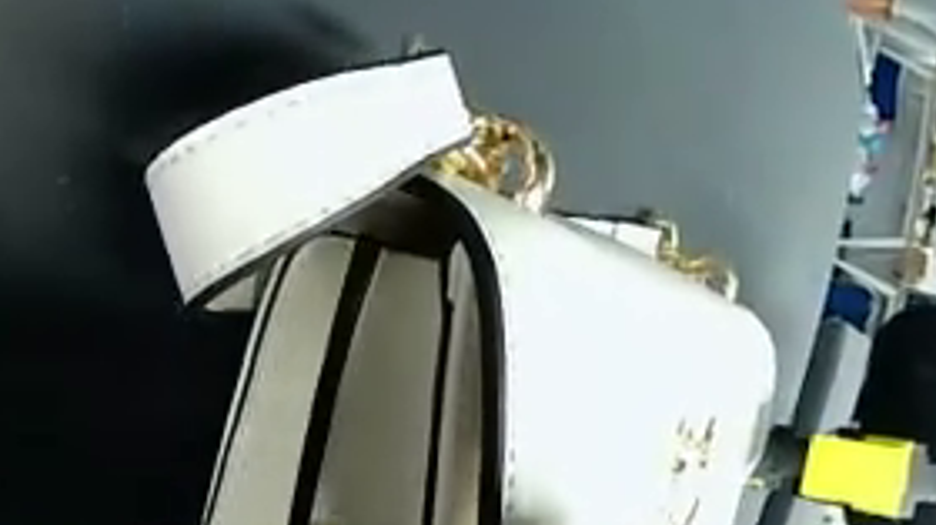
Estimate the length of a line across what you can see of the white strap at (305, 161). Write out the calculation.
Real size ≈ 1.9 cm
Edges: (264, 98), (343, 219)
Size in the image = √((343 - 264)² + (219 - 98)²) = 145 px
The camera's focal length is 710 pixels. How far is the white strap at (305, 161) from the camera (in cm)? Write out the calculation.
Distance from the camera = focal length × real size / size in the image = 710 × 1.9 / 145 = 9.3 cm
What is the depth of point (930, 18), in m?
2.656
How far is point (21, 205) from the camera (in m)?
0.085
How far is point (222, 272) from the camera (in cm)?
8.5
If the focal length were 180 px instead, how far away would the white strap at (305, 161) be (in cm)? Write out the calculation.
Distance from the camera = focal length × real size / size in the image = 180 × 1.9 / 145 = 2.4 cm
